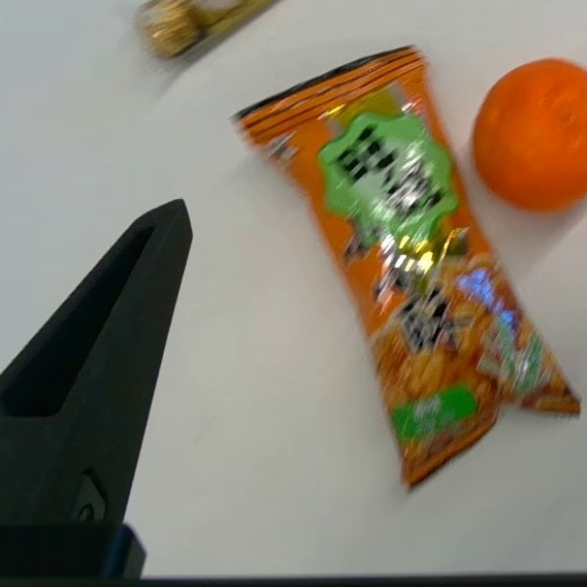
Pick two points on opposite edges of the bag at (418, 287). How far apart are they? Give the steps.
Physical size: about 21.0 cm
Edge pixels: (322, 74), (485, 434)
Size in the image = sqrt((485 - 322)^2 + (434 - 74)^2) = 395 px
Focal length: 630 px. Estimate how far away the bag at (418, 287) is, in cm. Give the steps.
Distance = focal length * physical size / size in the image = 630 * 21.0 / 395 = 33.5 cm
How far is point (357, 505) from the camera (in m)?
0.349
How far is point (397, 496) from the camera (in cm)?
34.7
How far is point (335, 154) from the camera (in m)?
0.324
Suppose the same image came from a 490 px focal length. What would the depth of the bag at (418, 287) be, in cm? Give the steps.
Distance = focal length * physical size / size in the image = 490 * 21.0 / 395 = 26.1 cm
